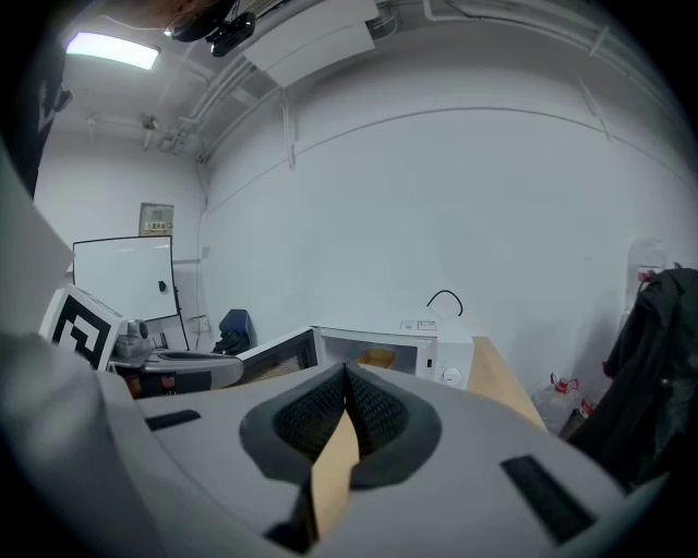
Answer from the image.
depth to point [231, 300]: 155.0 cm.
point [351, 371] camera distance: 9.9 cm.
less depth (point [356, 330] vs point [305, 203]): Point [356, 330].
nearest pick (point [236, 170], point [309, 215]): Point [309, 215].
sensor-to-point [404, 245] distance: 84.3 cm.
